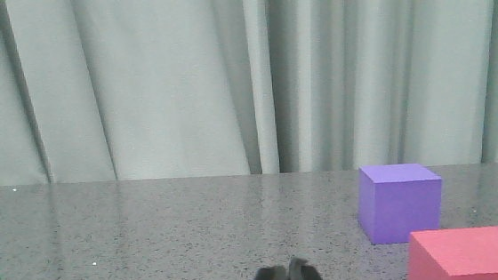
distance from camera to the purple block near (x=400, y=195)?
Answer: 38.7 cm.
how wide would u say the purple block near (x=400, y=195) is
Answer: 7.9 cm.
